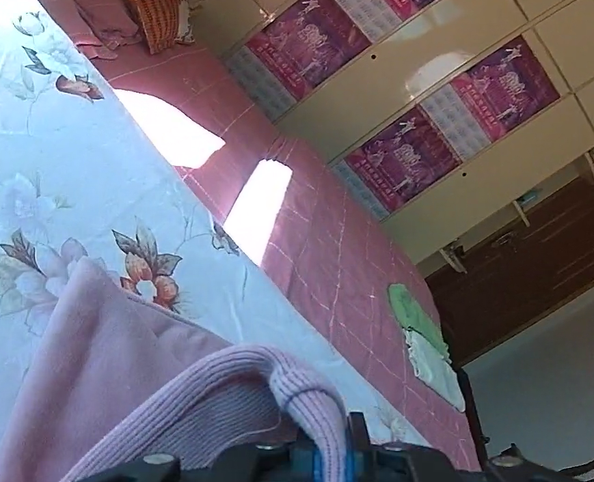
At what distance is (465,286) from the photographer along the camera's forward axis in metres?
3.256

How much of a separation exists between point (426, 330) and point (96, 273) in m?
1.504

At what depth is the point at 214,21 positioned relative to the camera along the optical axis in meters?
2.251

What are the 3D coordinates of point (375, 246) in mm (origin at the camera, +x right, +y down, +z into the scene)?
(291, 17, 1892)

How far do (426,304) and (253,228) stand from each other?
1.051m

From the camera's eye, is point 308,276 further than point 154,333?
Yes

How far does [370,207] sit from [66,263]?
2.402 m

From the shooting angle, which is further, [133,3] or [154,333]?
[133,3]

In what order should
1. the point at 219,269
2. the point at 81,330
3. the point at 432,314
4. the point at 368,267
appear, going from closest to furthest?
the point at 81,330
the point at 219,269
the point at 368,267
the point at 432,314

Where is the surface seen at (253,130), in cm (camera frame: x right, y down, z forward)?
(-15.3, -38.6, 174.3)

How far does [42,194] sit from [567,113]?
101.07 inches

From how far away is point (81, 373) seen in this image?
0.247m

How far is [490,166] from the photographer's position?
2.469m

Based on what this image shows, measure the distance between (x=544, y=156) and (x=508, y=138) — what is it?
223 millimetres

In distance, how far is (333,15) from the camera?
2.207 meters

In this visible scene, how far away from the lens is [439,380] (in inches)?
58.37

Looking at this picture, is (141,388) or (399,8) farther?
(399,8)

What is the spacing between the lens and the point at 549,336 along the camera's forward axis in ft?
10.639

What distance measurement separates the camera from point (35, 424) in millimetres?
205

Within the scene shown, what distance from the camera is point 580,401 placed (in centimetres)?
266.9

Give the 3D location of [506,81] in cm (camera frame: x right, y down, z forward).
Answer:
(99.4, -80.0, 225.3)

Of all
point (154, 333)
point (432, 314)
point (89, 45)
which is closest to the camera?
point (154, 333)

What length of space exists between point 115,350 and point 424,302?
1806 mm
